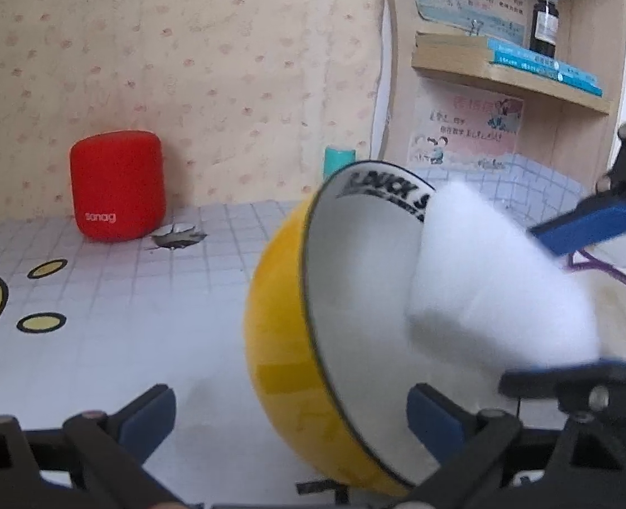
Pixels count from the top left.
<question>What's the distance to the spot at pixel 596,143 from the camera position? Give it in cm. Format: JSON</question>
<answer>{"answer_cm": 31.7}</answer>
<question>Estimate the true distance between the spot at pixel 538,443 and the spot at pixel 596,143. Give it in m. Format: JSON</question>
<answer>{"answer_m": 0.357}</answer>
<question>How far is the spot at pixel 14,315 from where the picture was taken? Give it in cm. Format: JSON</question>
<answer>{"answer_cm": 20.2}</answer>
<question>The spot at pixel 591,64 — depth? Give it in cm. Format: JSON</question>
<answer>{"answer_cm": 30.1}</answer>
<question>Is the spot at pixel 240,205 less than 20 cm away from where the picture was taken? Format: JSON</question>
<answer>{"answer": false}</answer>
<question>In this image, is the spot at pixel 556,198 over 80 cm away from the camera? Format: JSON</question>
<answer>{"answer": false}</answer>
